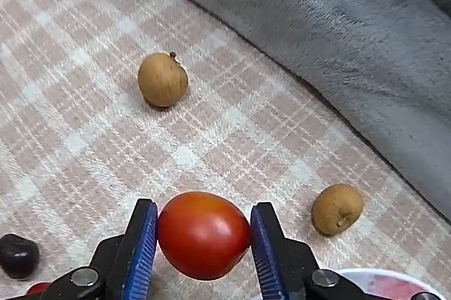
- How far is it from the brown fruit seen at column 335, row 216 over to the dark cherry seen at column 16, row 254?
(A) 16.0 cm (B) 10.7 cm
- (A)
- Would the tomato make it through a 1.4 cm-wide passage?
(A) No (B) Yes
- (A)
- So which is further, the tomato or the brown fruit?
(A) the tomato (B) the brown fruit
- (B)
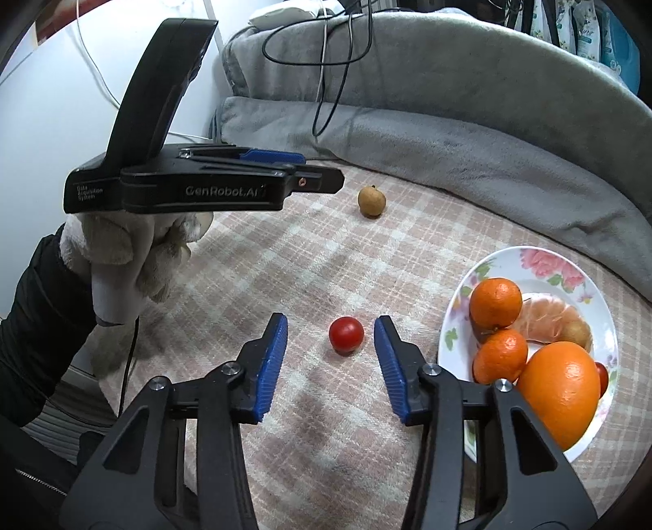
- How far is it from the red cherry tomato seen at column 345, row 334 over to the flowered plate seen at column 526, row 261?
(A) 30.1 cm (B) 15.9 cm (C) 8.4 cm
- (B)
